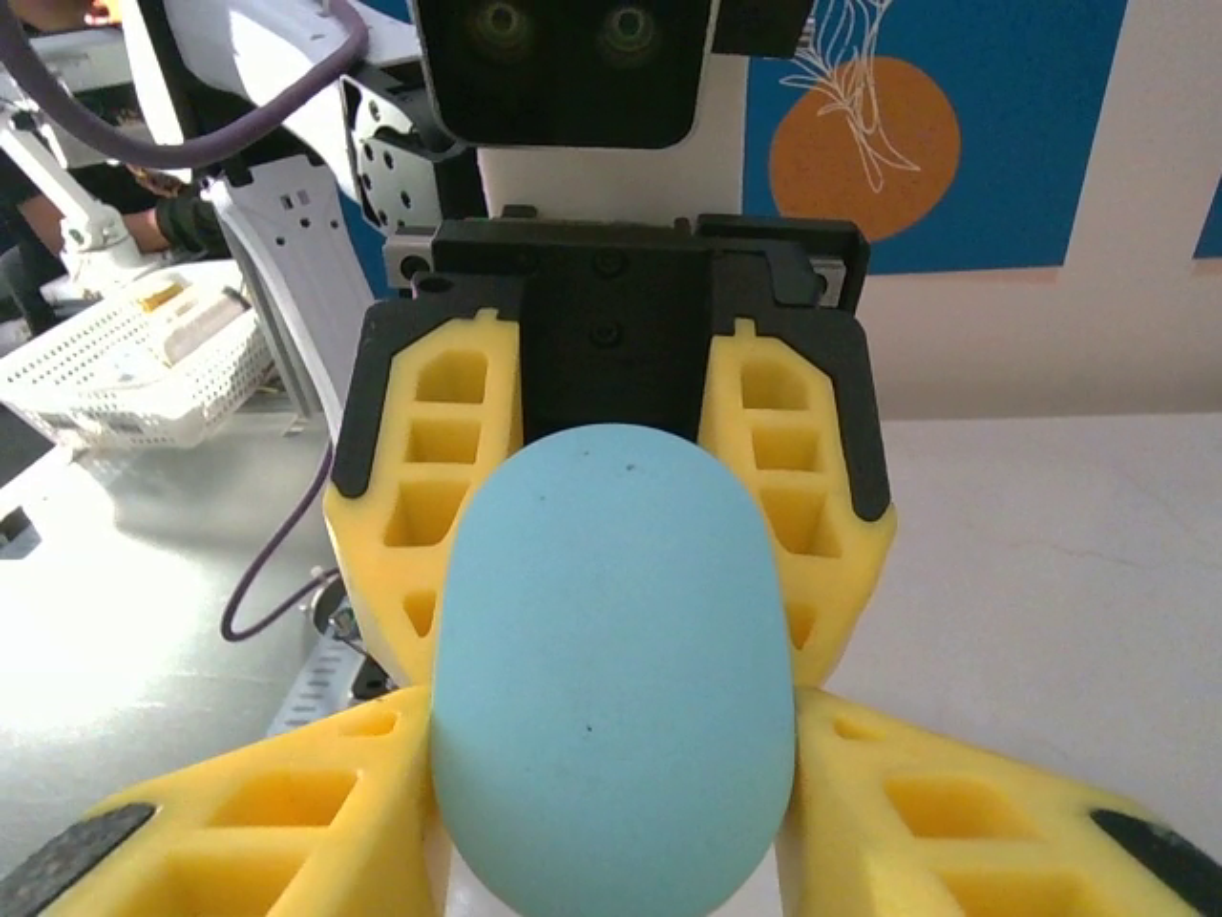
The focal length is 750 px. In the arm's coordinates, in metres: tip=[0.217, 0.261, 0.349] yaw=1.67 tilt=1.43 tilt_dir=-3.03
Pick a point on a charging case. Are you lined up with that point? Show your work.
Charging case: at (611, 669)
Where the gripper would land, going straight down: (617, 726)
Error right in the picture ≈ 0.001 m
Error up in the picture ≈ -0.007 m (measured parallel to the ground, though from here the point appears above the landing spot)
Picture right, in the arm's axes = (cos(yaw), sin(yaw)) = (cos(1.67), sin(1.67)) = (-0.099, 0.995)
Picture up, in the arm's axes = (-sin(yaw), cos(yaw)) = (-0.995, -0.099)
Move = error right × picture right + error up × picture up = 0.001 × (-0.099, 0.995) + (-0.007) × (-0.995, -0.099) = (0.007, 0.002) m
New position = tip + move = (0.217, 0.261) + (0.007, 0.002) = (0.224, 0.263) m
Distance to move = √(0.007² + 0.002²) = 0.007 m
Lined up (within 0.02 m)? 0.007 < 0.02, so yes
